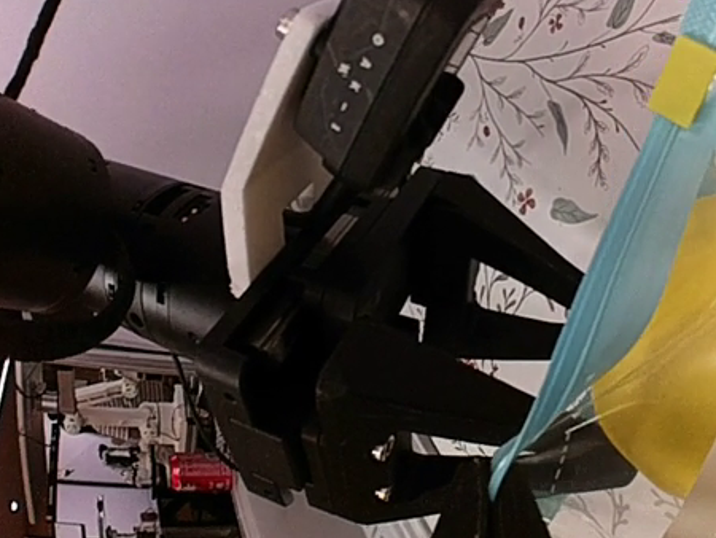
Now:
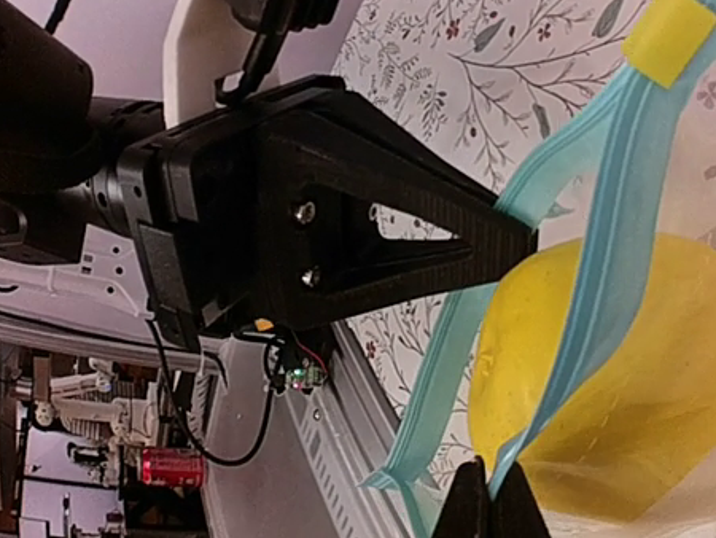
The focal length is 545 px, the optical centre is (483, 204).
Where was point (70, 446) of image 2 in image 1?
[102, 448]
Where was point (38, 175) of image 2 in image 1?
moved
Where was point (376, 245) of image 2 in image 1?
moved
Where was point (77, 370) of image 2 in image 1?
[102, 377]
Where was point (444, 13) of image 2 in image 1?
hidden
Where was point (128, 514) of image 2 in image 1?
[162, 513]
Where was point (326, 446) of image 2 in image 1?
hidden
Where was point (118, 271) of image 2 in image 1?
hidden
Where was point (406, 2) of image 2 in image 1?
out of view
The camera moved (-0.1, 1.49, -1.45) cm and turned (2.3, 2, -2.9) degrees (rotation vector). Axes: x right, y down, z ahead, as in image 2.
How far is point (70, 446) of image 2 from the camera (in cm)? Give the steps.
In image 1: (102, 448)
Lens distortion: too large to triangulate
Depth ≈ 272.0 cm
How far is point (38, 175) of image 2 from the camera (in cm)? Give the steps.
In image 1: it moved, so can't triangulate
Depth ≈ 14.3 cm
